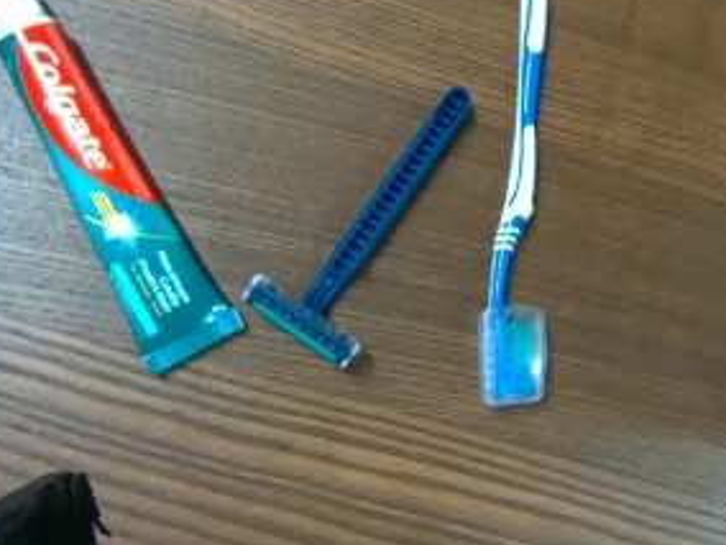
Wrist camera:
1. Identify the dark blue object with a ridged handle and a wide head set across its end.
It is a disposable razor.
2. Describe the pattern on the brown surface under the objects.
It has a wood-grain pattern of lighter and darker brown streaks.
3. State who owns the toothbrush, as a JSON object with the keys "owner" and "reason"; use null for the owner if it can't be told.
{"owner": null, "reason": "The photo doesn't show who owns it."}
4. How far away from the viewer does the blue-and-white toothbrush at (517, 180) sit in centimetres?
31.6 centimetres.
